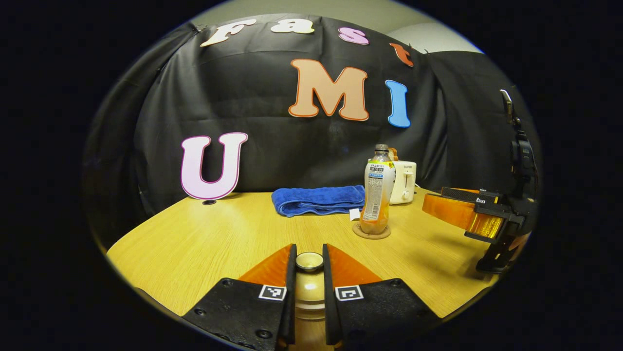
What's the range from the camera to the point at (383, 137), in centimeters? 61
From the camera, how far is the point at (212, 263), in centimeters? 17
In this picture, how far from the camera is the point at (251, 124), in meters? 0.52
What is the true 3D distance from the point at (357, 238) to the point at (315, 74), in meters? 0.64
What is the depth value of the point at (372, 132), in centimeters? 59
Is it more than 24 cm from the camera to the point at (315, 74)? yes
